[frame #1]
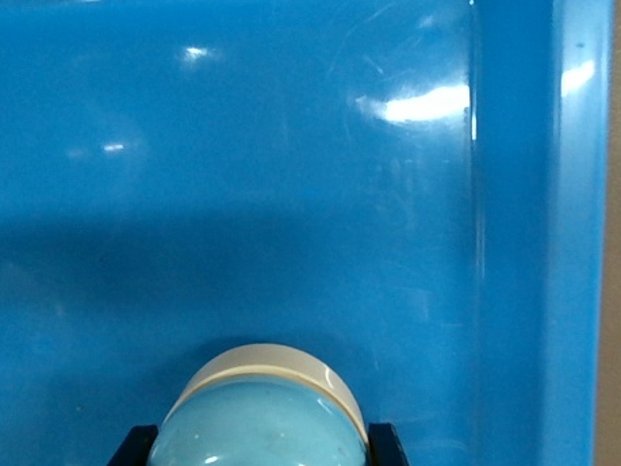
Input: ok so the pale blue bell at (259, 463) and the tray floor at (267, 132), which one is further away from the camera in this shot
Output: the tray floor
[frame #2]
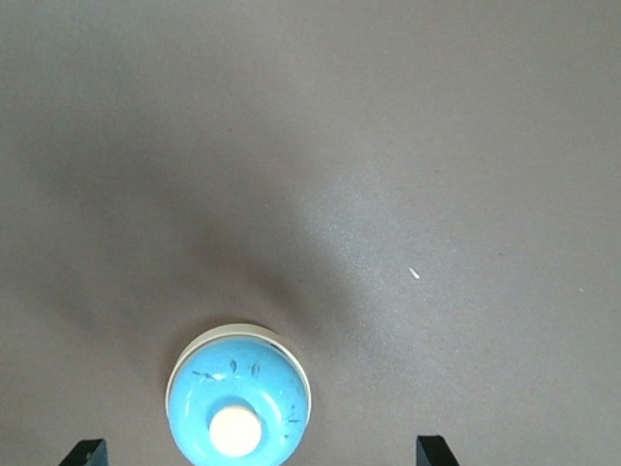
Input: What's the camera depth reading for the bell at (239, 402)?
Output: 19.7 centimetres
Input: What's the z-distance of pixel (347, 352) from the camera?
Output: 23.8 centimetres
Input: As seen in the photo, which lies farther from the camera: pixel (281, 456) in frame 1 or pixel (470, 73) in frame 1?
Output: pixel (470, 73) in frame 1
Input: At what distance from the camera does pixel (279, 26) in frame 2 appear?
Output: 22.5 centimetres
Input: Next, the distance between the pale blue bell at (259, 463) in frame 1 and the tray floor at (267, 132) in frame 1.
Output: 9.4 centimetres
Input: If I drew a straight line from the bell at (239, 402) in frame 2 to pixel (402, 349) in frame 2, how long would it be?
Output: 8.3 centimetres
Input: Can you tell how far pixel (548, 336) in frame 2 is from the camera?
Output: 24.5 centimetres
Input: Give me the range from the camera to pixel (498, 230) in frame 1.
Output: 15.1 centimetres
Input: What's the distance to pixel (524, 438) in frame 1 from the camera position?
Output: 14.4 centimetres
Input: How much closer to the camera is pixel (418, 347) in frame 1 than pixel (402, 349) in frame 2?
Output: 7.5 centimetres
